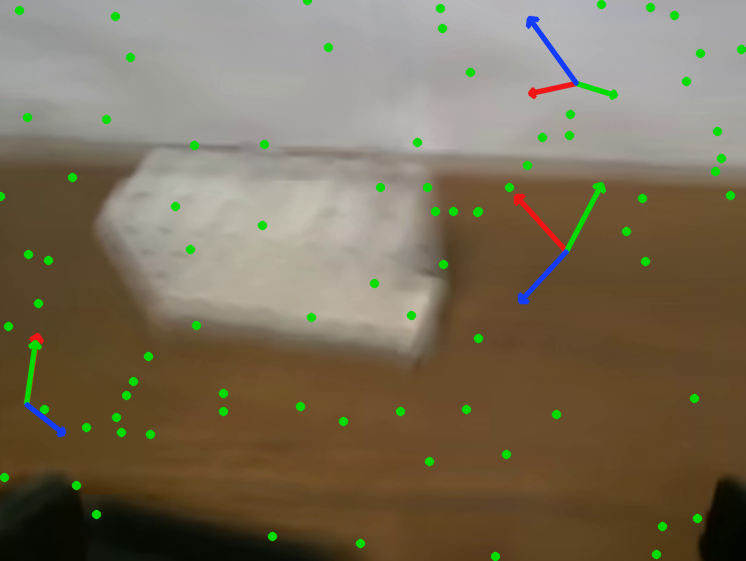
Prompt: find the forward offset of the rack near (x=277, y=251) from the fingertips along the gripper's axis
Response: Approx. 251 millimeters.

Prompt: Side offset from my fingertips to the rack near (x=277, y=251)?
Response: 69 millimeters to the left.

